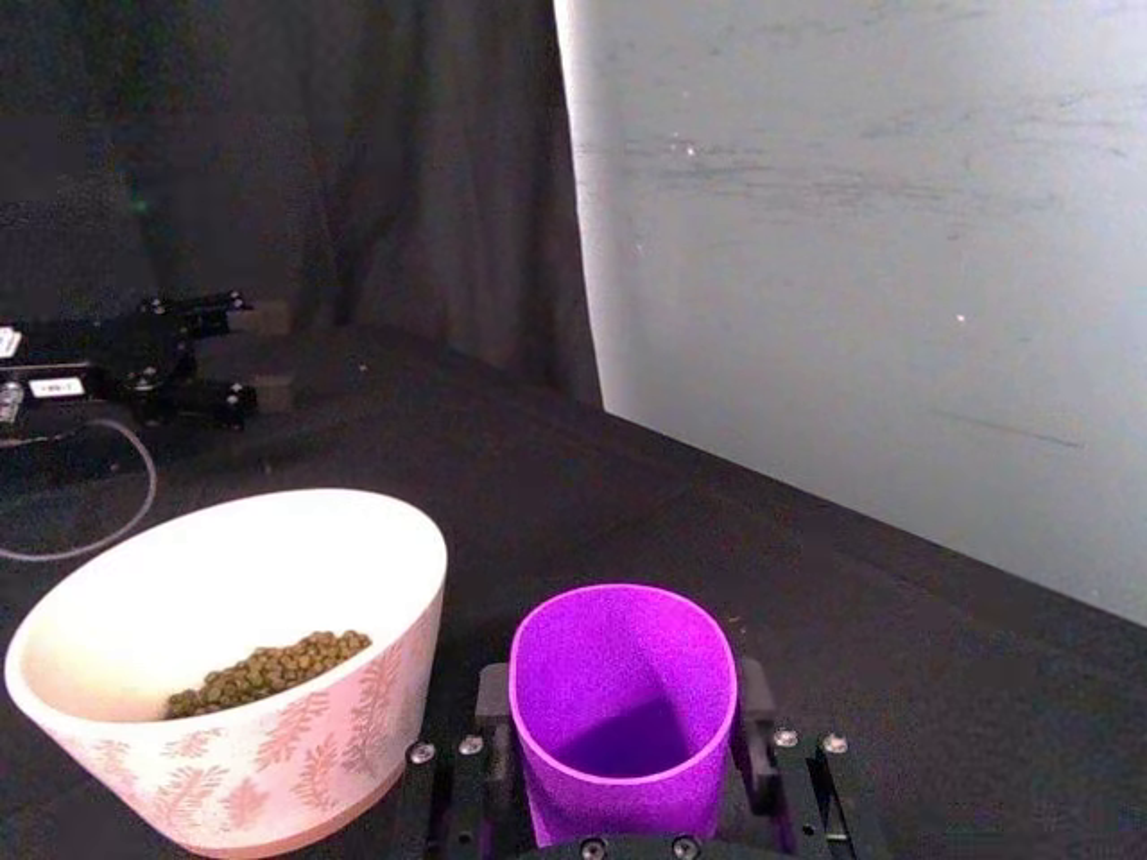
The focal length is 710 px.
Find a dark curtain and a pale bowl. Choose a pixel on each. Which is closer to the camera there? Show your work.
Dark curtain: pixel (357, 163), depth ≈ 83.6 cm
Pale bowl: pixel (233, 593), depth ≈ 29.0 cm
Depths: 29.0 < 83.6
Answer: pale bowl
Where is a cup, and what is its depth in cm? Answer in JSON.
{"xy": [622, 688], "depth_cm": 17.2}
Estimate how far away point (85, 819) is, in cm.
24.6
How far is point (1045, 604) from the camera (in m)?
0.317
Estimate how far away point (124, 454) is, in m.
0.549
